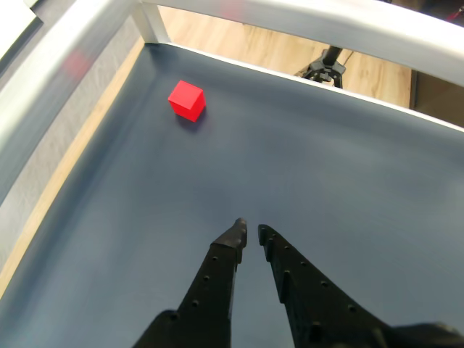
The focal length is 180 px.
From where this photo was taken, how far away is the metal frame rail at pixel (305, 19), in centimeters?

15.9 centimeters

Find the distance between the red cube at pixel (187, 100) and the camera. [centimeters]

20.3 centimeters

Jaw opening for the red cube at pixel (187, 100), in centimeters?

4.2 centimeters

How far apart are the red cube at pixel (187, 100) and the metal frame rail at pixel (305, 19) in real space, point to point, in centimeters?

13.6 centimeters

